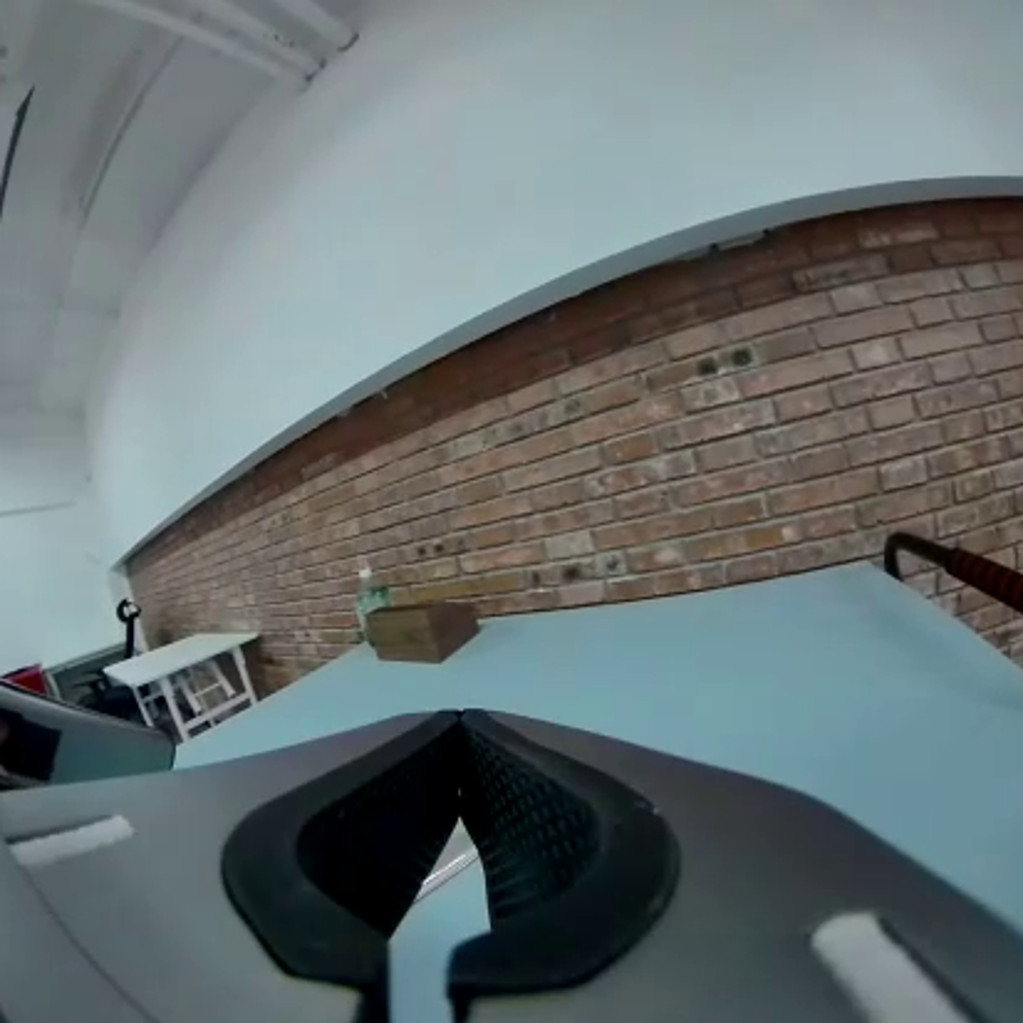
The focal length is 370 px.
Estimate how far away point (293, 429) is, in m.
1.063
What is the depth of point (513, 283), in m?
0.643
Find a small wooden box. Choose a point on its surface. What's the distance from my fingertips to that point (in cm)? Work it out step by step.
Where the fingertips would meet: pixel (435, 709), depth: about 10.7 cm
Small wooden box: pixel (424, 632), depth: about 72.8 cm
Ahead = object depth - fingertip depth = 72.8 - 10.7 = 62.1 cm
Right of the fingertips: about -6.1 cm
Down from the fingertips: about 14.6 cm
Distance = sqrt(ahead^2 + right^2 + down^2) = sqrt(62.1^2 + (-6.1)^2 + 14.6^2) = 64.1 cm
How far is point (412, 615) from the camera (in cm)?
73.8
